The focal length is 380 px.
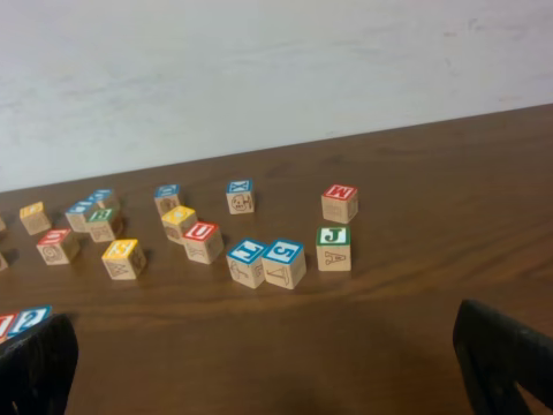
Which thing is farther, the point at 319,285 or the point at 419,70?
the point at 419,70

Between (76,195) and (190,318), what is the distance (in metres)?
0.362

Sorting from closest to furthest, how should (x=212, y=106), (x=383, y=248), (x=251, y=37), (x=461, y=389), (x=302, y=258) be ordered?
(x=461, y=389) < (x=302, y=258) < (x=383, y=248) < (x=251, y=37) < (x=212, y=106)

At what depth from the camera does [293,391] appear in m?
0.259

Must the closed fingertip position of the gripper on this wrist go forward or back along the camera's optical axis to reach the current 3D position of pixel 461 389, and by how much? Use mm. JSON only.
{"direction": "forward", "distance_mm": 152}

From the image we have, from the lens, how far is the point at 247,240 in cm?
36.2

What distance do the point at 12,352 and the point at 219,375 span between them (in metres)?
0.227

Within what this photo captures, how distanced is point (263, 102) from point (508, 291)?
41.6 centimetres

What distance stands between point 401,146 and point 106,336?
45.9 cm

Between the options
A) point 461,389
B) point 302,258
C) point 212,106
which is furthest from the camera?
point 212,106

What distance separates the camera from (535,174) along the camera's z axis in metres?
0.452

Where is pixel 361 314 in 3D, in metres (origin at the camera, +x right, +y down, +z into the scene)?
(0.068, 0.087, 0.309)

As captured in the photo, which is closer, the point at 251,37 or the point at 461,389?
the point at 461,389

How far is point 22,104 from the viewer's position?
0.557m

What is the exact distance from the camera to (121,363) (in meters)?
0.296

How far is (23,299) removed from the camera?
379mm

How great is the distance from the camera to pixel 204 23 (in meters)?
0.522

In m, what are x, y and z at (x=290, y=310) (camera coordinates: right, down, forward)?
(0.012, 0.088, 0.320)

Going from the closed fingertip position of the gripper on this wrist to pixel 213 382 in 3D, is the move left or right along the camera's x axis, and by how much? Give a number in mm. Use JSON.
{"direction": "left", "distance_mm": 41}

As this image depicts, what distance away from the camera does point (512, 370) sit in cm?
7.8

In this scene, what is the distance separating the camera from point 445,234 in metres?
0.379

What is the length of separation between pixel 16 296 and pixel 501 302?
46.3 centimetres

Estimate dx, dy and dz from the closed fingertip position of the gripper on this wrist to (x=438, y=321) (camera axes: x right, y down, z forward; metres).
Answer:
(0.129, 0.053, 0.199)

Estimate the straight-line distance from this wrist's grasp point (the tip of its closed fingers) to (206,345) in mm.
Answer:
226

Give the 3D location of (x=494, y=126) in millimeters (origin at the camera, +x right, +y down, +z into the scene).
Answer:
(331, -124, 583)

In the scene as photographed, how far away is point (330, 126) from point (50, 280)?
0.454 metres

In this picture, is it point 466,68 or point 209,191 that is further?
point 466,68
